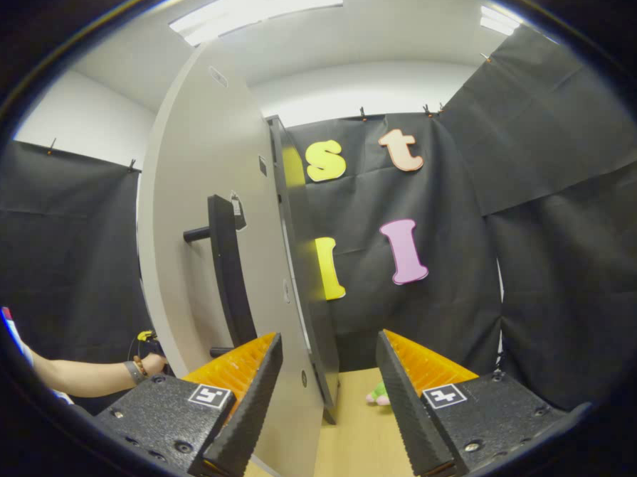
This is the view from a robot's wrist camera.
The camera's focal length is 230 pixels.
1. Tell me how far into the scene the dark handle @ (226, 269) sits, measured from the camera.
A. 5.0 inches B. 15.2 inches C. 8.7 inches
A
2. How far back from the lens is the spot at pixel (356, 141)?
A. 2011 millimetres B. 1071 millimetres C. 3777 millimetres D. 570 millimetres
B
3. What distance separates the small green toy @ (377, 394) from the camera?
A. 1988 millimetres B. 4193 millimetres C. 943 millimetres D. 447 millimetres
D
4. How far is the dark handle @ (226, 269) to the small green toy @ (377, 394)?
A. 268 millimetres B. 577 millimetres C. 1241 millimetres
B
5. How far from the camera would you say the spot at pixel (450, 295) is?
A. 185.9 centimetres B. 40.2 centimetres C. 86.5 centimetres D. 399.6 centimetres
C
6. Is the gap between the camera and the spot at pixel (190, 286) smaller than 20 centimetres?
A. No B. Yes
B
